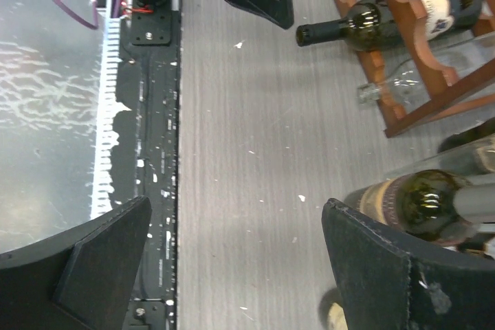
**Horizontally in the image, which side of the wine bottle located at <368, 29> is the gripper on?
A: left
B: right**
A

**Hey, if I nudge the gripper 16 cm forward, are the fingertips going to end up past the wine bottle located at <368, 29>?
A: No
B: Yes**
A

